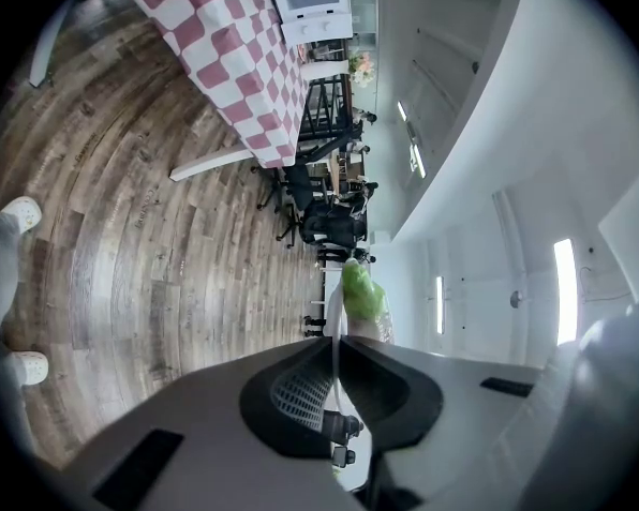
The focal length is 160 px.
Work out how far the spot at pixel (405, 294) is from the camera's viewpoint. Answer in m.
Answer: 4.04 m
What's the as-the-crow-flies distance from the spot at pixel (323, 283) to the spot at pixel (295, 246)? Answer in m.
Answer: 2.10 m
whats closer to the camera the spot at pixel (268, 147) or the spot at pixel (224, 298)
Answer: the spot at pixel (268, 147)
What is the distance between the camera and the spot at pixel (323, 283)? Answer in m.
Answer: 4.45 m
